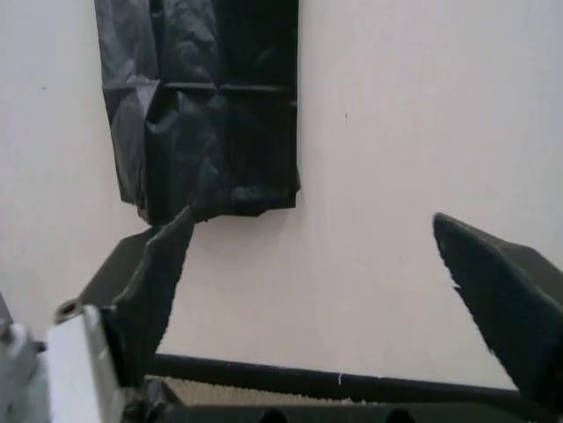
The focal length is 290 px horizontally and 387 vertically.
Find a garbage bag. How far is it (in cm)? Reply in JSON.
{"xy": [200, 72], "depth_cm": 36.9}
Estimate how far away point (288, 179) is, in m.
0.436
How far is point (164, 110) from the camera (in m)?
0.361
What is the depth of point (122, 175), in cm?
41.8
